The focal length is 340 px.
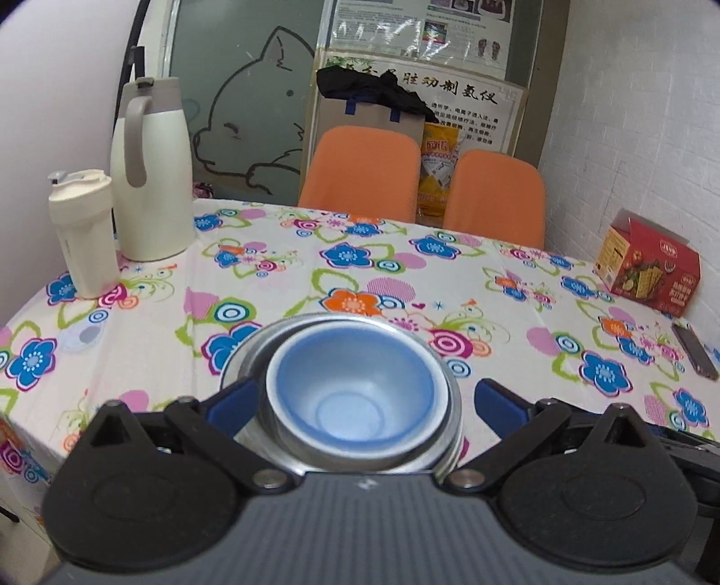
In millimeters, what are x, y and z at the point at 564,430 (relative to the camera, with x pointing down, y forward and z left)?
(38, 80, -56)

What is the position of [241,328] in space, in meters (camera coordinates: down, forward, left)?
(0.030, 0.322, 0.132)

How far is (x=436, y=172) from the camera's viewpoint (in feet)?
4.283

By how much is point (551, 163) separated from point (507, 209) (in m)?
0.485

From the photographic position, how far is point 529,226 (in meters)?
1.042

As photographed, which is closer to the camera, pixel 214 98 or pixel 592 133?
pixel 592 133

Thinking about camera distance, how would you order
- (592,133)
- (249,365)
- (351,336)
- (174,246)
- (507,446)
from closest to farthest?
(507,446), (249,365), (351,336), (174,246), (592,133)

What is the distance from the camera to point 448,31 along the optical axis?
1.072 metres

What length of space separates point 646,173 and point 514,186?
1.527 feet

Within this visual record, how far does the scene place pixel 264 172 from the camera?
151.6 centimetres

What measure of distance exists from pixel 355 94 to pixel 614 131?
0.944 meters

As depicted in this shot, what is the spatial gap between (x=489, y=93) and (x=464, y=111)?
0.150 metres

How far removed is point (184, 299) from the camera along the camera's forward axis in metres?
0.345

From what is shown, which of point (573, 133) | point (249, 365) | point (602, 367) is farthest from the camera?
point (573, 133)

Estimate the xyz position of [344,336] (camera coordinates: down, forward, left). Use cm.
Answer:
(2.7, 24.5, 2.0)

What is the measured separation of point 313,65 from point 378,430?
5.028 feet

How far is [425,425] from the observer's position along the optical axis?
0.595 feet

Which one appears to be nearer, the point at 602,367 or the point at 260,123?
the point at 602,367

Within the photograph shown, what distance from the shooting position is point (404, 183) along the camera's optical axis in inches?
38.45

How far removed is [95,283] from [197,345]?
0.180 m

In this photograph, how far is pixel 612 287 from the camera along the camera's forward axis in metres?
0.539

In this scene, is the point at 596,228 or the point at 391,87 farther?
the point at 391,87

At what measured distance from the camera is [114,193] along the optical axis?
1.087ft
